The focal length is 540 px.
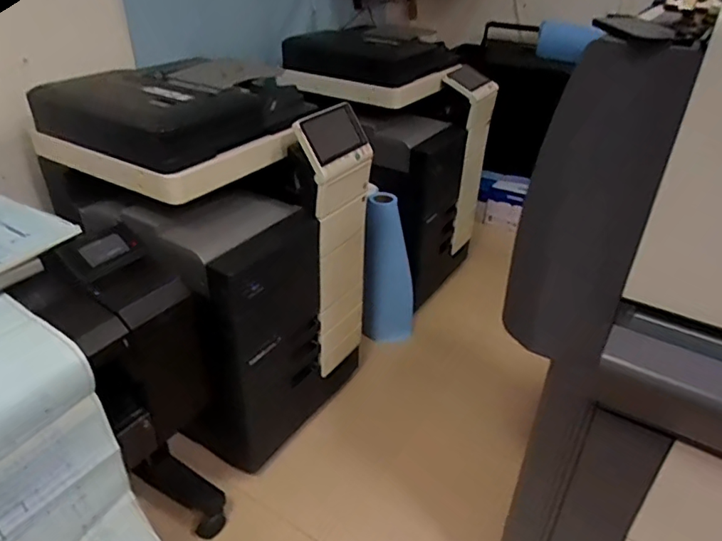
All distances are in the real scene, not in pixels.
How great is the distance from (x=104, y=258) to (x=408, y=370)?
1.510 metres

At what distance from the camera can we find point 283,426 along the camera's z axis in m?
1.849

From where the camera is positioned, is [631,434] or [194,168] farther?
[194,168]

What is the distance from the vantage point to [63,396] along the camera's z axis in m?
0.966

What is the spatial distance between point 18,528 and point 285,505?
0.894m

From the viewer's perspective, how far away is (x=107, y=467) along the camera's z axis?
111.9 cm

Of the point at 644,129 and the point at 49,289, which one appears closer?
the point at 644,129

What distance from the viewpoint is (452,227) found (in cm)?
292.1

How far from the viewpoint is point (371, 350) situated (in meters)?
2.480

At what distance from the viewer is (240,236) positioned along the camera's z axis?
157.0 cm

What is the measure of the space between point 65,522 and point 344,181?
1133 mm

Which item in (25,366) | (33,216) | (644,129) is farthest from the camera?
(33,216)

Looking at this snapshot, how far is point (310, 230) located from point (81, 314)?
2.457 ft

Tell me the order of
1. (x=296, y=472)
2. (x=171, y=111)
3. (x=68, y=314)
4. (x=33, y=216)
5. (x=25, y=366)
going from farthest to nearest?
(x=296, y=472) > (x=171, y=111) > (x=33, y=216) > (x=68, y=314) > (x=25, y=366)

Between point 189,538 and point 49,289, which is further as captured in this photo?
point 189,538

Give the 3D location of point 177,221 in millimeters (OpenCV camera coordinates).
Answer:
(-512, -136, 1493)

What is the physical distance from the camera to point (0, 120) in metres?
1.616

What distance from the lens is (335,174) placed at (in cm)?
162.5

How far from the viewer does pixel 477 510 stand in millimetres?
2307

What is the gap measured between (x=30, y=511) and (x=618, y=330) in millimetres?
1083

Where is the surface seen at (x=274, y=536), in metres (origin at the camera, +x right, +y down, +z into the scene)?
(-0.263, 0.807, 1.625)

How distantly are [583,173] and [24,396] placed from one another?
1.086 m

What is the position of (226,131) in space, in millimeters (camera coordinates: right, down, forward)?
(-371, -383, 1472)
